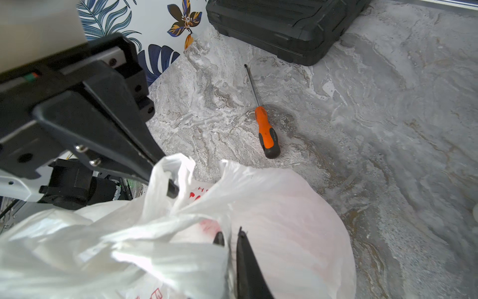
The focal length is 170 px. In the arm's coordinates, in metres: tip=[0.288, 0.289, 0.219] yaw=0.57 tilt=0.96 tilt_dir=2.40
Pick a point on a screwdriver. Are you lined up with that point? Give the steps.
Screwdriver: pixel (268, 136)
Going straight down, the gripper lands at: (276, 236)
Offset right in the image ≈ 0.005 m (measured in the arm's xy plane; from this camera angle, the point appears left of the landing spot)
Offset up in the image ≈ 0.154 m
Image right, in the arm's axes = (cos(yaw), sin(yaw)) = (cos(0.57), sin(0.57)) = (0.842, 0.540)
Image up, in the arm's axes = (-sin(yaw), cos(yaw)) = (-0.540, 0.842)
Move = offset right × image right + offset up × image up = 0.005 × (0.842, 0.540) + 0.154 × (-0.540, 0.842) = (-0.079, 0.132) m
Goal = tip + move = (0.288, 0.289) + (-0.079, 0.132) = (0.209, 0.421) m
Length of the move = √((-0.079)² + 0.132²) = 0.154 m
Lined up (within 0.02 m)? 0.154 ≥ 0.02, so no
